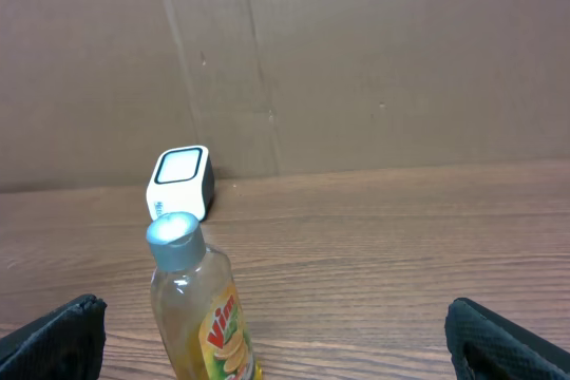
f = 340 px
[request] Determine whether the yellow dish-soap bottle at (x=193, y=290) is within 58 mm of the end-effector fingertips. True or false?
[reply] False.
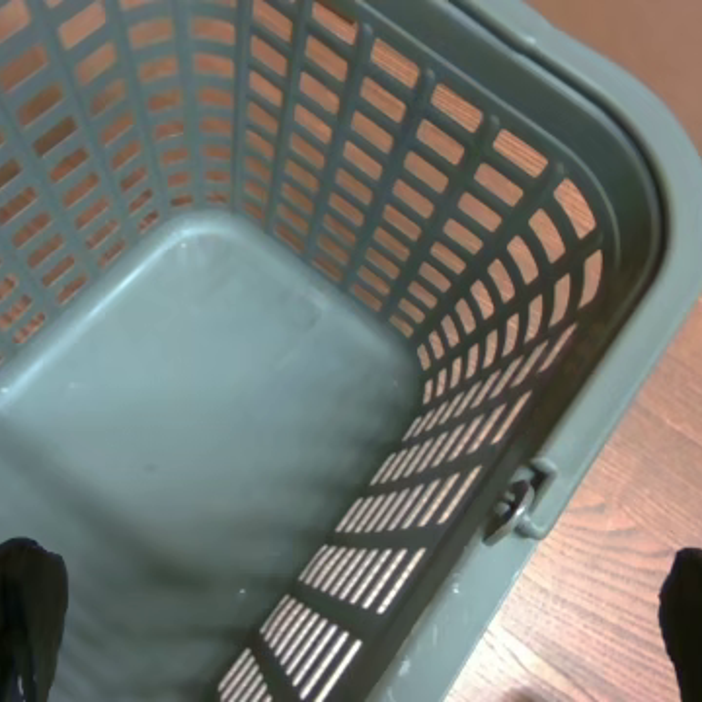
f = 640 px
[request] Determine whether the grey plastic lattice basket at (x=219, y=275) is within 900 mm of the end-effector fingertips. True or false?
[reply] True.
